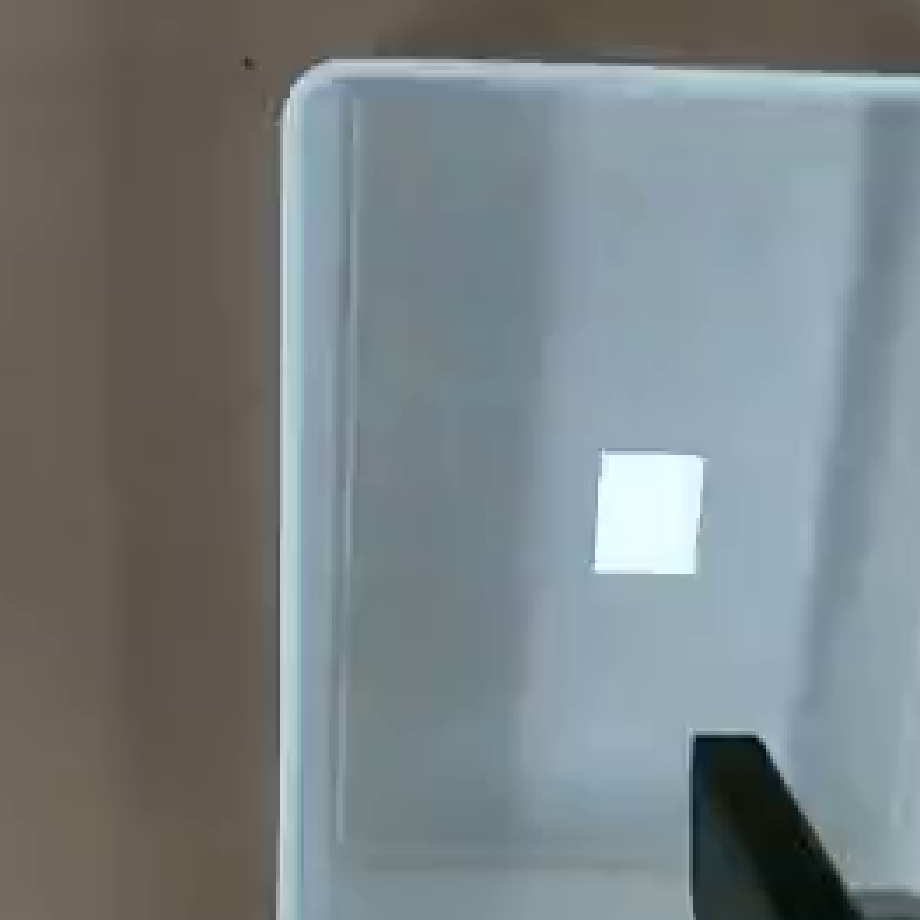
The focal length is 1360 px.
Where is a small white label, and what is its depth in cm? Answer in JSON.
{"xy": [648, 491], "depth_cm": 46.6}
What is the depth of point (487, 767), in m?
0.494
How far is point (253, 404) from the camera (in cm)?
45.7
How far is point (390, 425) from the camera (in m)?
0.461
